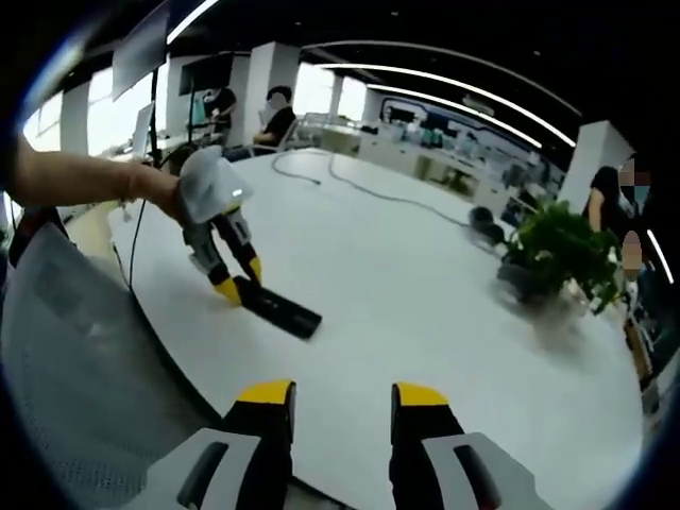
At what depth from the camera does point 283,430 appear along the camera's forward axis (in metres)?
0.067

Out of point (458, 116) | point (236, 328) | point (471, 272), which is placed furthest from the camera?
point (458, 116)

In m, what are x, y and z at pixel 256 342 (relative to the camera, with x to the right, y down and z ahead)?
(-0.104, 0.087, 0.256)

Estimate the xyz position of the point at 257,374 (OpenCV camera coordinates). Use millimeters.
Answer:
(-94, 116, 224)

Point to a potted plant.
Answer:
(559, 250)

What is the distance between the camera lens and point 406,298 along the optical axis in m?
0.357

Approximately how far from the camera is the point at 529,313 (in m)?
0.372

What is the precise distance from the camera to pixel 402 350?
280mm

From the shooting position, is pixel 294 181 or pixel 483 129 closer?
pixel 294 181

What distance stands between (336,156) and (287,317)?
105.8 centimetres

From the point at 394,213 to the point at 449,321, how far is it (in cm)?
38.0

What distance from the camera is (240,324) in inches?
10.64

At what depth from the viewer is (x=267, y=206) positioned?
53.2 cm

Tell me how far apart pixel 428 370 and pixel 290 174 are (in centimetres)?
74.9

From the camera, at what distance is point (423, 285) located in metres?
0.390

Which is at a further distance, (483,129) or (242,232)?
(483,129)

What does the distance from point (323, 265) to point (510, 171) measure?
321.0 cm

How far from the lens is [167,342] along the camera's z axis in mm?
219
